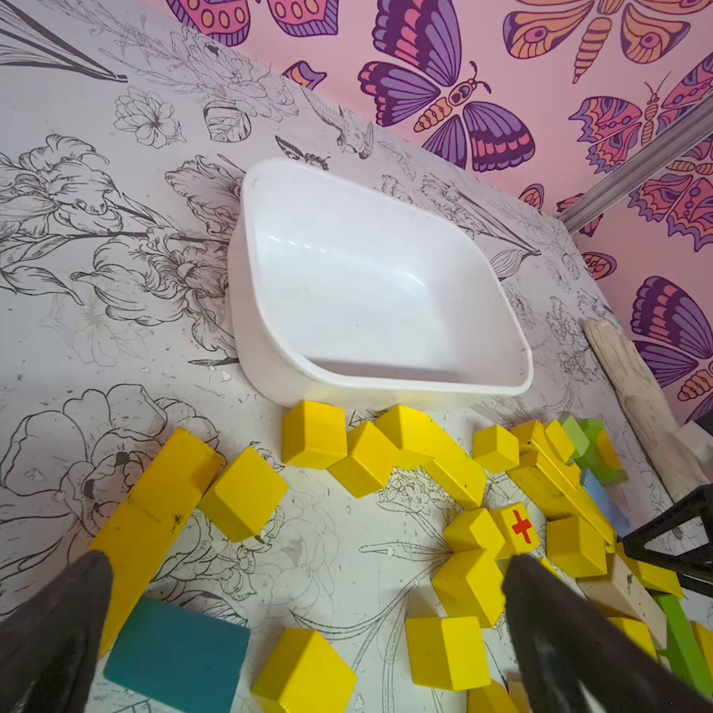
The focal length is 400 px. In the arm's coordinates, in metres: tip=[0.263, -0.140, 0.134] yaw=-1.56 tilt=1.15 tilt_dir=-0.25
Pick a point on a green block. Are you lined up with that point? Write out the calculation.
Green block: at (683, 655)
Spot straight below the gripper: (187, 608)
Offset right in the image ~ 0.381 m
Offset up in the image ~ -0.019 m
Image right, in the arm's axes = (cos(yaw), sin(yaw)) = (cos(-1.56), sin(-1.56)) = (0.011, -1.000)
Image up, in the arm's axes = (-sin(yaw), cos(yaw)) = (1.000, 0.011)
Move = offset right * image right + offset up * image up = 0.381 * (0.011, -1.000) + (-0.019) * (1.000, 0.011) = (-0.015, -0.381) m
Goal = tip + move = (0.263, -0.140) + (-0.015, -0.381) = (0.248, -0.521) m
Length of the move = sqrt((-0.015)**2 + (-0.381)**2) = 0.381 m
Lined up (within 0.02 m)? 0.381 >= 0.02, so no
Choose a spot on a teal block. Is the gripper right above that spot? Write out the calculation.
Teal block: at (176, 659)
Spot straight below the gripper: (187, 608)
Offset right in the image ~ -0.001 m
Offset up in the image ~ -0.017 m
Image right, in the arm's axes = (cos(yaw), sin(yaw)) = (cos(-1.56), sin(-1.56)) = (0.011, -1.000)
Image up, in the arm's axes = (-sin(yaw), cos(yaw)) = (1.000, 0.011)
Move = offset right * image right + offset up * image up = -0.001 * (0.011, -1.000) + (-0.017) * (1.000, 0.011) = (-0.017, 0.001) m
Goal = tip + move = (0.263, -0.140) + (-0.017, 0.001) = (0.246, -0.139) m
Length of the move = sqrt((-0.017)**2 + 0.001**2) = 0.017 m
Lined up (within 0.02 m)? 0.017 < 0.02, so yes
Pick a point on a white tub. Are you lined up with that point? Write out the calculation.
White tub: at (371, 310)
Spot straight below the gripper: (187, 608)
Offset right in the image ~ 0.127 m
Offset up in the image ~ 0.214 m
Image right, in the arm's axes = (cos(yaw), sin(yaw)) = (cos(-1.56), sin(-1.56)) = (0.011, -1.000)
Image up, in the arm's axes = (-sin(yaw), cos(yaw)) = (1.000, 0.011)
Move = offset right * image right + offset up * image up = 0.127 * (0.011, -1.000) + 0.214 * (1.000, 0.011) = (0.215, -0.125) m
Goal = tip + move = (0.263, -0.140) + (0.215, -0.125) = (0.478, -0.265) m
Length of the move = sqrt(0.215**2 + (-0.125)**2) = 0.249 m
Lined up (within 0.02 m)? 0.249 >= 0.02, so no
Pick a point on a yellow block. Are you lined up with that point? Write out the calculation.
Yellow block: at (148, 518)
Spot straight below the gripper: (187, 608)
Offset right in the image ~ -0.022 m
Offset up in the image ~ 0.033 m
Image right, in the arm's axes = (cos(yaw), sin(yaw)) = (cos(-1.56), sin(-1.56)) = (0.011, -1.000)
Image up, in the arm's axes = (-sin(yaw), cos(yaw)) = (1.000, 0.011)
Move = offset right * image right + offset up * image up = -0.022 * (0.011, -1.000) + 0.033 * (1.000, 0.011) = (0.033, 0.022) m
Goal = tip + move = (0.263, -0.140) + (0.033, 0.022) = (0.296, -0.118) m
Length of the move = sqrt(0.033**2 + 0.022**2) = 0.040 m
Lined up (within 0.02 m)? 0.040 >= 0.02, so no
